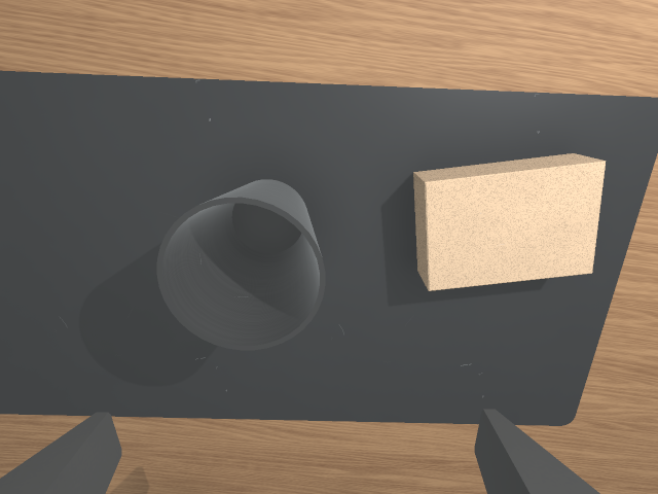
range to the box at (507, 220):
281 mm
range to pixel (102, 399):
379 mm
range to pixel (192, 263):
247 mm
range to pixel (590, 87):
289 mm
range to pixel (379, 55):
280 mm
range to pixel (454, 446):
404 mm
